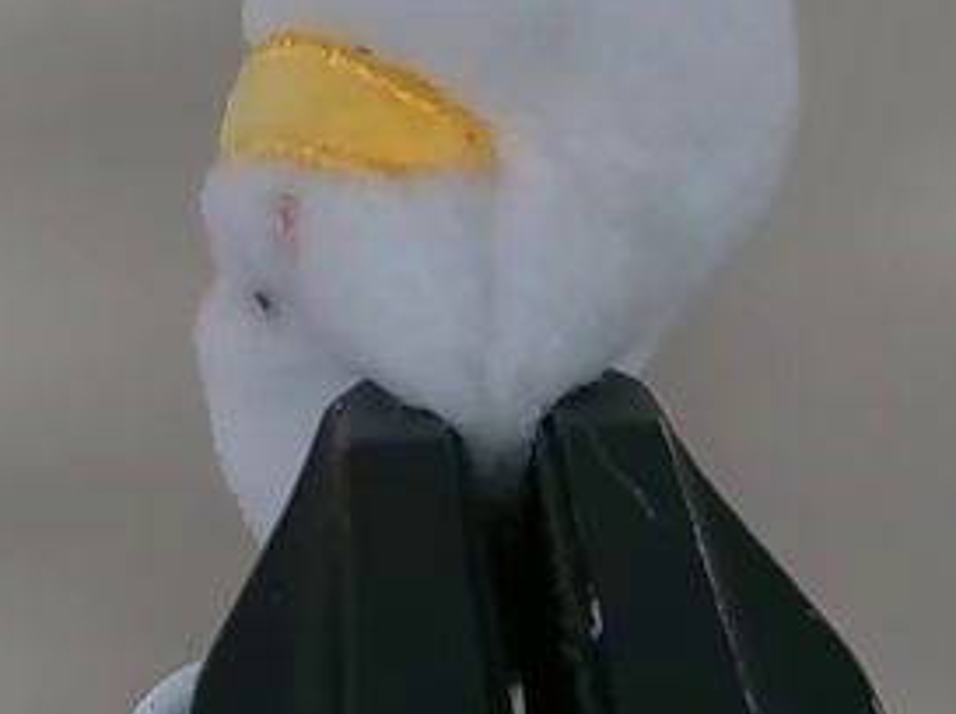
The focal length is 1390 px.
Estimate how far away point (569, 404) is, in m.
0.082
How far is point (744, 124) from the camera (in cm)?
9.0
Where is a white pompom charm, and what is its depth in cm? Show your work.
Position in the image: (513, 92)
Opposite edges: (202, 212), (794, 18)
Span in the image = √((794 − 202)² + (212 − 18)²) = 623 px
Actual span ≈ 4.3 cm
Distance = focal length × actual span / span in the image = 1390 × 4.3 / 623 = 9.6 cm
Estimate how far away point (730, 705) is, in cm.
6.5
